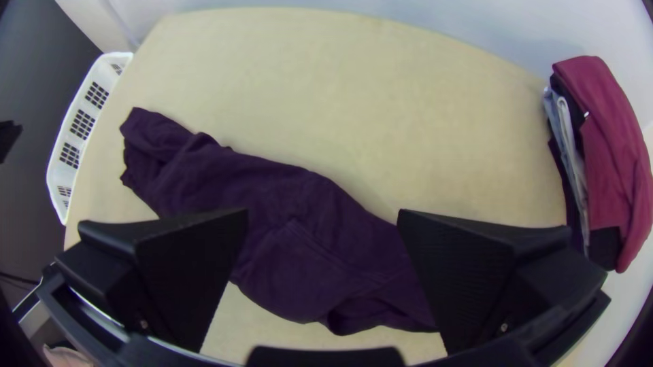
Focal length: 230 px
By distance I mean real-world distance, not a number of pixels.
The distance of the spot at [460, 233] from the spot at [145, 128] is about 397 mm.
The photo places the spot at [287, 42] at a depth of 342 mm.
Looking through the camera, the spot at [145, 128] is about 282 mm away.
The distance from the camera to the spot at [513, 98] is 268 mm.
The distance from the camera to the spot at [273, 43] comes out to 346 mm.
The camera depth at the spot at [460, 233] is 60 mm.
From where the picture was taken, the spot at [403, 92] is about 289 mm away.
